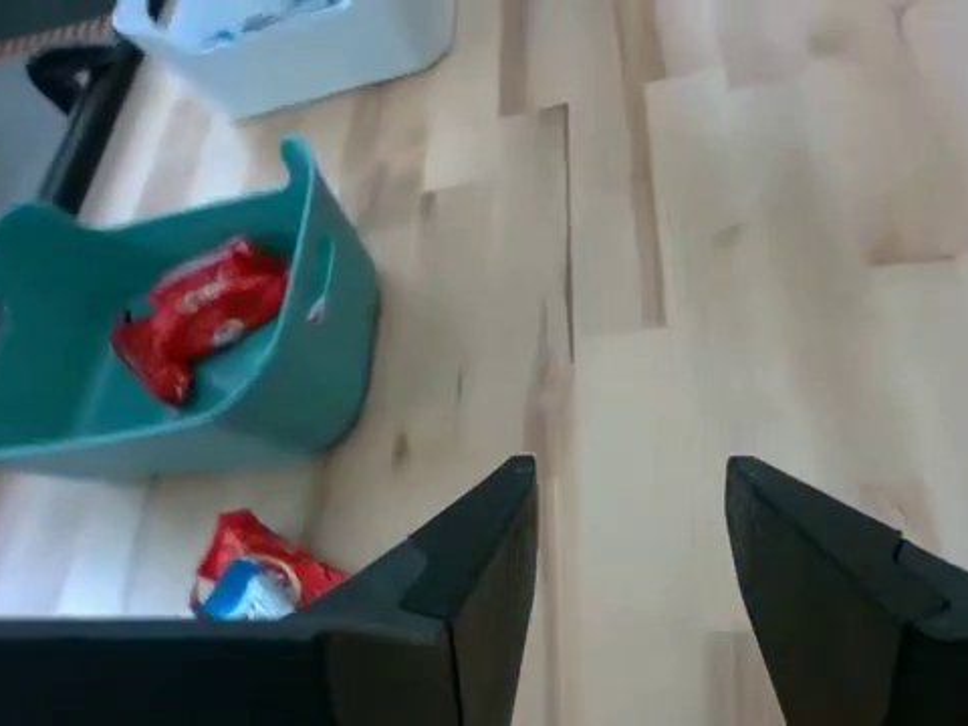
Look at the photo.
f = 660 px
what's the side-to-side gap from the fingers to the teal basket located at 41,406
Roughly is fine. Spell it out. left: twenty-nine centimetres
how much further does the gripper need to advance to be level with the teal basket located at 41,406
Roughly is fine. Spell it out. twenty-two centimetres
